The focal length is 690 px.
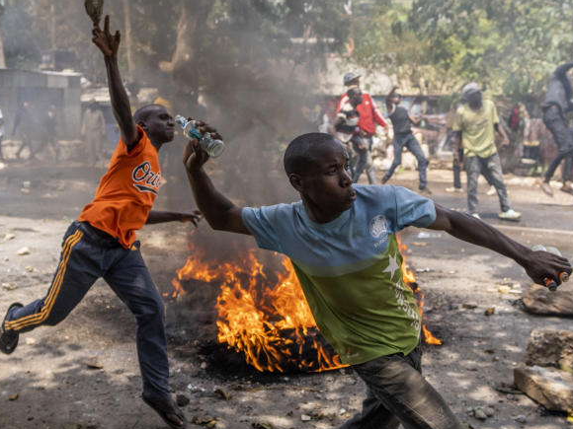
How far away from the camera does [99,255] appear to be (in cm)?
356

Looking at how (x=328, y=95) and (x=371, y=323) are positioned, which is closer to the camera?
(x=371, y=323)

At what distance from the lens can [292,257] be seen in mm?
2544

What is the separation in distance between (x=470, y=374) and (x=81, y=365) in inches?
98.0

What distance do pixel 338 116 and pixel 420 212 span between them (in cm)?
850

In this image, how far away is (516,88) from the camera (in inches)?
669

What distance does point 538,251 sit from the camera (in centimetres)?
243

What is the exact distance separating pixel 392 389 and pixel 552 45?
15.7 metres

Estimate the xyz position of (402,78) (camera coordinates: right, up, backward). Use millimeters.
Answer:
(3518, 4125, -20645)

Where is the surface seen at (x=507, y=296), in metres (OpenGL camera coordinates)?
(1.97, -0.73, -5.94)

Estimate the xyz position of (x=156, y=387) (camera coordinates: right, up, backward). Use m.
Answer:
(-0.66, -0.88, -3.57)

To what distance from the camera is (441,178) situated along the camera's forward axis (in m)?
16.9

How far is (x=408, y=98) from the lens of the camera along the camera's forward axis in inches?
772

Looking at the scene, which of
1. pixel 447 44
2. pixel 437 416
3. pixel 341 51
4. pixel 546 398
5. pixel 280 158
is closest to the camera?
pixel 437 416

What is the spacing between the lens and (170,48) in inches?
438

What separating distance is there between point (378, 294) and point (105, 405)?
7.08ft

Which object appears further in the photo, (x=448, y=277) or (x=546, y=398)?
(x=448, y=277)

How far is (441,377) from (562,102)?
9395 millimetres

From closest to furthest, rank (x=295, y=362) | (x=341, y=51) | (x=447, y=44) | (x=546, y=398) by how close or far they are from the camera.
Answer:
(x=546, y=398), (x=295, y=362), (x=341, y=51), (x=447, y=44)

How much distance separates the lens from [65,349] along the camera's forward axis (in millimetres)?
4777

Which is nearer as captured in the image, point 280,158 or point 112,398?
point 112,398

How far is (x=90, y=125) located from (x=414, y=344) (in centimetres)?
1833

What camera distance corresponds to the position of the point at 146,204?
369 cm
